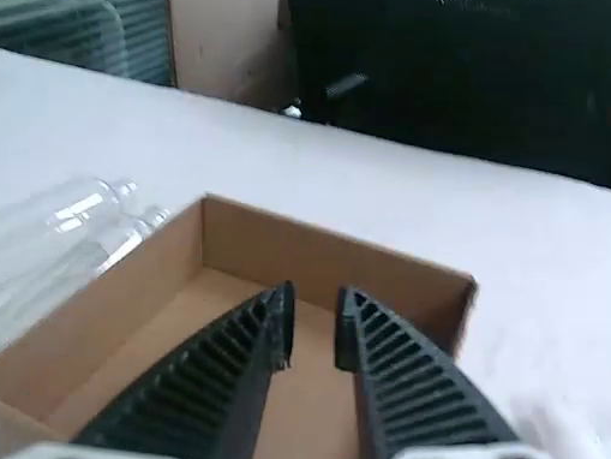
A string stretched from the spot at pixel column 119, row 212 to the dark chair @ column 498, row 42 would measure 380 mm.
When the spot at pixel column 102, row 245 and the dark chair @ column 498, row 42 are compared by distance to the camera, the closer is the spot at pixel column 102, row 245.
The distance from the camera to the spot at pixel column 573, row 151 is 582 mm.
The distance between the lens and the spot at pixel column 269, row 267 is 308 mm.
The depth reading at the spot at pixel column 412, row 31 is 540 mm.
